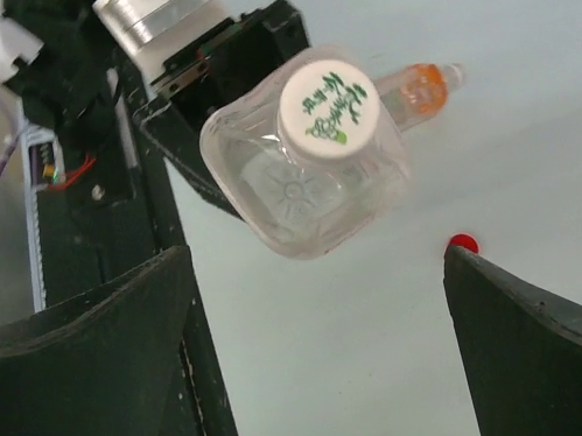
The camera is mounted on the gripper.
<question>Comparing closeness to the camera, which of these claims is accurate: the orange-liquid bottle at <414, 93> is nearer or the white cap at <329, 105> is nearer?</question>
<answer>the white cap is nearer</answer>
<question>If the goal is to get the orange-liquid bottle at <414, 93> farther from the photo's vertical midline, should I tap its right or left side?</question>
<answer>left</answer>
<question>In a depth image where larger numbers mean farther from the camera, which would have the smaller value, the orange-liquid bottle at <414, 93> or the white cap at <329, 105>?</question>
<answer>the white cap</answer>
